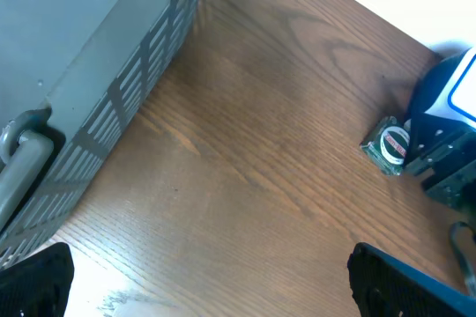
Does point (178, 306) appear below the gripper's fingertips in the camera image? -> yes
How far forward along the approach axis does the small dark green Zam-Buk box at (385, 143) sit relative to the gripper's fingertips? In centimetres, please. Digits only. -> 30.8
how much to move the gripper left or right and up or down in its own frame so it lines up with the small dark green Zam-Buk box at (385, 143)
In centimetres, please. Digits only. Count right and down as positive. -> [25.6, 8.9]
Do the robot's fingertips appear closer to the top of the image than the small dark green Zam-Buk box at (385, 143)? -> no
